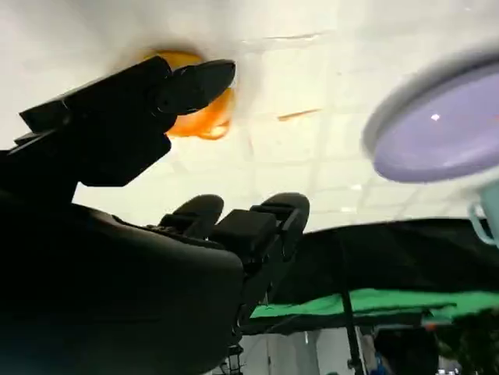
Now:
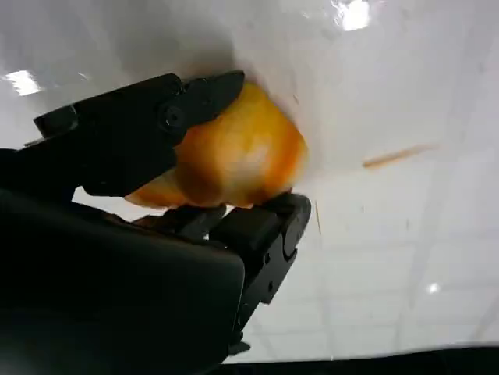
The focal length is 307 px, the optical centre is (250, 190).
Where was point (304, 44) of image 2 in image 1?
[242, 55]
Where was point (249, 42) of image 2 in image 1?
[210, 53]
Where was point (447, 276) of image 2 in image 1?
[332, 181]
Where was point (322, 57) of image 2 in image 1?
[253, 62]
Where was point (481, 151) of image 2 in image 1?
[344, 113]
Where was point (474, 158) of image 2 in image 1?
[341, 116]
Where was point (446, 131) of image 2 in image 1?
[324, 102]
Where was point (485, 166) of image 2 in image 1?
[347, 120]
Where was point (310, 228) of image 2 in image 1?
[246, 153]
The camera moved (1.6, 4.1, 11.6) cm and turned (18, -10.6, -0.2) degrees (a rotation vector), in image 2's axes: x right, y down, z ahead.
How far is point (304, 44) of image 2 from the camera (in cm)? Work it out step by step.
Match in image 1: (242, 55)
Lens distortion: small
Corrected for the turn = (242, 55) rotated by (-18, 10.6, 0.2) degrees = (298, 159)
Parallax in y = 159 - 44 = 115 px
Pixels from centre = 159 - 190 = -31 px
Depth = (focal length × move down - pixels from centre × move ahead) / parallax = (307 × 4.1 - (-31) × 11.6) / 115 = (1258.7 - (-359.6)) / 115 = 1618.3 / 115 = 14.1 cm
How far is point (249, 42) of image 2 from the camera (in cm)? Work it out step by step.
Match in image 1: (210, 53)
Lens distortion: small
Corrected for the turn = (210, 53) rotated by (-18, 10.6, 0.2) degrees = (269, 158)
Parallax in y = 158 - 42 = 116 px
Pixels from centre = 158 - 190 = -32 px
Depth = (focal length × move down - pixels from centre × move ahead) / parallax = (307 × 4.1 - (-32) × 11.6) / 116 = (1258.7 - (-371.2)) / 116 = 1629.9 / 116 = 14.1 cm
